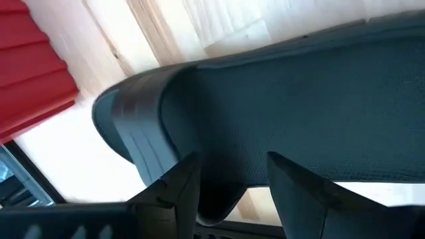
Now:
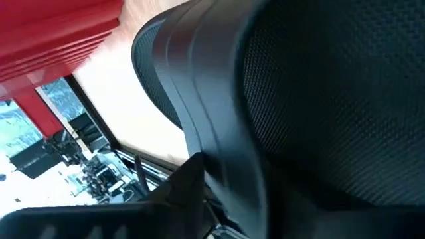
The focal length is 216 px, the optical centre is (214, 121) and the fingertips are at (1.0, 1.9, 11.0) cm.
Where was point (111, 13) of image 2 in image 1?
[68, 98]
